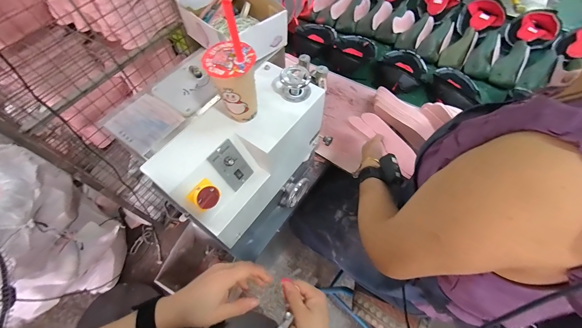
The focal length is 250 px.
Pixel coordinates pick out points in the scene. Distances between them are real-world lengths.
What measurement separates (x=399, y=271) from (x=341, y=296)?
3.065 ft

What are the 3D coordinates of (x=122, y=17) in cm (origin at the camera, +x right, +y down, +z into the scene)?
(-46.4, -40.2, 69.3)

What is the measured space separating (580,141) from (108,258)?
4.980ft

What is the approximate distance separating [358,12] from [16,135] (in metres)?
1.290

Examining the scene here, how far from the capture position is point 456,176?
0.970 ft

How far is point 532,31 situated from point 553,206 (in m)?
1.431

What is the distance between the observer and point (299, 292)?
1.295ft

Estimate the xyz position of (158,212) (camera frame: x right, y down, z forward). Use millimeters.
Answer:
(-632, 229, 1202)

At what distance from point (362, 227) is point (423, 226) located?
17.3 centimetres

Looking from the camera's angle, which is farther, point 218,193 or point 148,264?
point 148,264

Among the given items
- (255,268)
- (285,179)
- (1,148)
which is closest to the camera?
(255,268)

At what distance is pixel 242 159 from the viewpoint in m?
0.540

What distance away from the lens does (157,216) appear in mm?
1214

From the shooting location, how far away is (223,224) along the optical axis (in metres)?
0.515

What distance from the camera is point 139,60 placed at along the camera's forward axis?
31.09 inches

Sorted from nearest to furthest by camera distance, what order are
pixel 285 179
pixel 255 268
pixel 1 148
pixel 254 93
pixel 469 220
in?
pixel 469 220 → pixel 255 268 → pixel 254 93 → pixel 285 179 → pixel 1 148

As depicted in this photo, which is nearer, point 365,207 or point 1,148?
point 365,207

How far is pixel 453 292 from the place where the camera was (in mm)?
397

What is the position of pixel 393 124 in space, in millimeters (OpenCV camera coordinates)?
(344, -131, 849)

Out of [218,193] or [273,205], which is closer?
[218,193]

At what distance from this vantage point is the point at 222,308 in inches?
12.75

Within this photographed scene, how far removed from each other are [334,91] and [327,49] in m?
0.233

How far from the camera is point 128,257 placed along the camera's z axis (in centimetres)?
133.5
